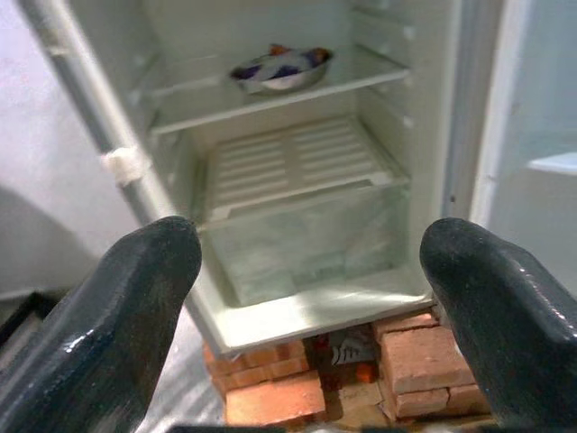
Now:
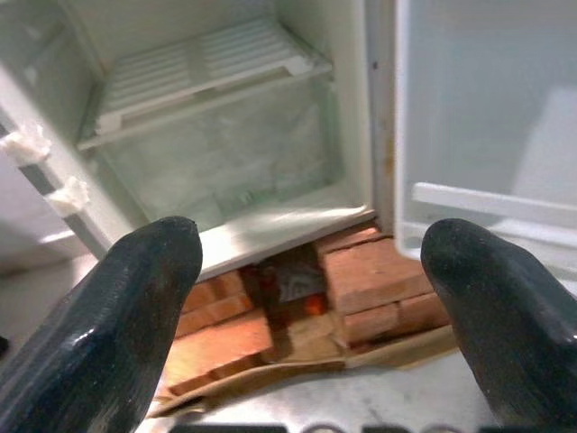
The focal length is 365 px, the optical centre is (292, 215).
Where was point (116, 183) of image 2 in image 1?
[215, 258]
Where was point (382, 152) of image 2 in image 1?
hidden
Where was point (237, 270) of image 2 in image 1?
[303, 339]
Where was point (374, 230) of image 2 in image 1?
[430, 316]
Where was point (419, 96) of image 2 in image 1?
hidden
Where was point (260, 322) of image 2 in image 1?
[315, 384]
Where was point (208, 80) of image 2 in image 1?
[304, 184]
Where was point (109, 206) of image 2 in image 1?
[207, 277]
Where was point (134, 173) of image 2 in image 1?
[231, 251]
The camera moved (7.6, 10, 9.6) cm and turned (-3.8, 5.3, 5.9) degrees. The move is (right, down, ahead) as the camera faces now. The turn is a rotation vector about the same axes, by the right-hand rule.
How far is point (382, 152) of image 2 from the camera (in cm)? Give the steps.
In image 1: hidden, so can't triangulate
Depth by eye ≈ 51.1 cm
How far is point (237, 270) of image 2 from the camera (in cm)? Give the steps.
In image 1: (303, 339)
Lens distortion: small
Corrected for the turn = (303, 339) rotated by (3.8, -5.3, -5.9) degrees = (281, 313)
Disparity in x = 281 - 237 = 44 px
Pixels from centre = 281 - 292 = -11 px
Depth = (focal length · move right - pixels from centre · move ahead) / disparity = (365 · 7.6 - (-11) · 9.6) / 44 = (2774 - (-105.6)) / 44 = 2879.6 / 44 = 65.4 cm
